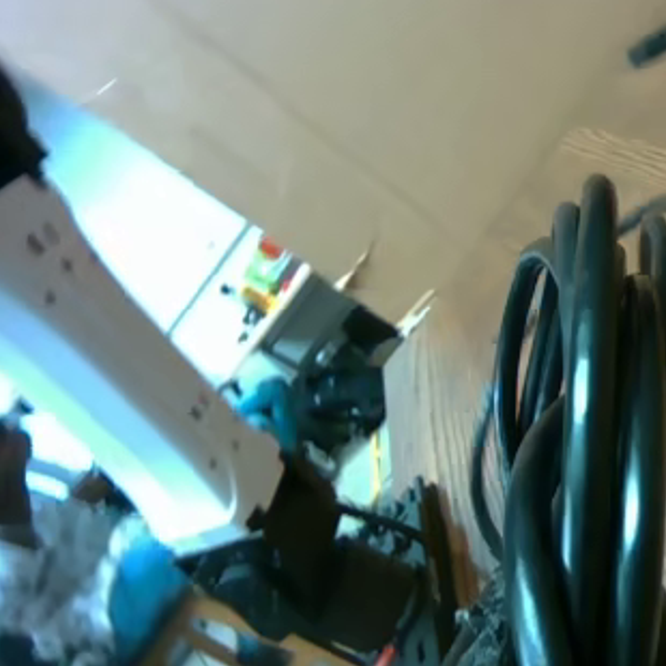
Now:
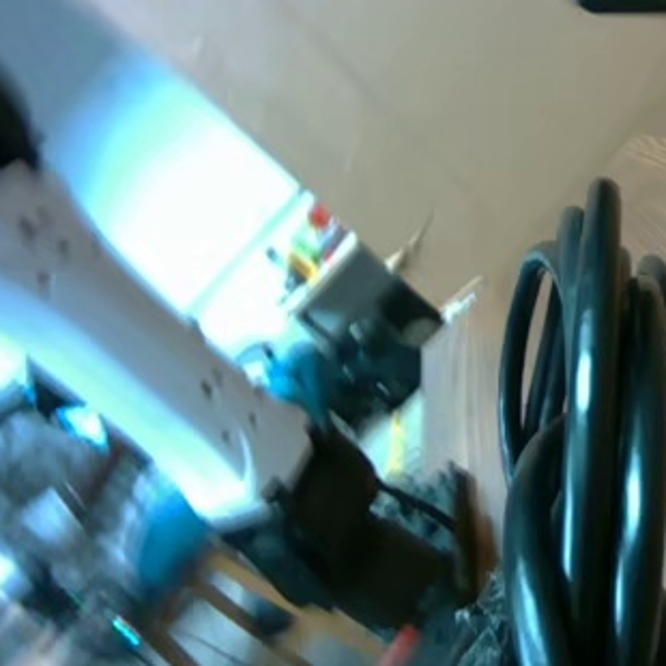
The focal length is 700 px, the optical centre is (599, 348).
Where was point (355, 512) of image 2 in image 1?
[322, 538]
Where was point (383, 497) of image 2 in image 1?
[349, 520]
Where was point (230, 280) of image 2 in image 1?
[188, 321]
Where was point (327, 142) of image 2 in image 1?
[261, 170]
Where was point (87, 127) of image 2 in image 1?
hidden
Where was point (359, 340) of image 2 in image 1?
[327, 366]
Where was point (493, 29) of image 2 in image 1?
[415, 38]
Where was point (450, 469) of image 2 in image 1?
[418, 484]
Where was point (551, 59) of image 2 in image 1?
[478, 62]
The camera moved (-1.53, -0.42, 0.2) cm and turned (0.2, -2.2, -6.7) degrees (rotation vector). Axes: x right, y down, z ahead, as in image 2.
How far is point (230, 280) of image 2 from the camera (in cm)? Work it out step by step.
Same point in image 1: (188, 321)
Lens distortion: small
Corrected for the turn = (188, 321) rotated by (-0.2, 2.2, 6.7) degrees = (229, 279)
Shift in x = 229 − 230 = -1 px, too small to triangulate
Depth by eye ≈ 437.3 cm
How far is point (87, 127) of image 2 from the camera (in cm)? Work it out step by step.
Same point in image 1: hidden, so can't triangulate
Depth by eye ≈ 377.1 cm
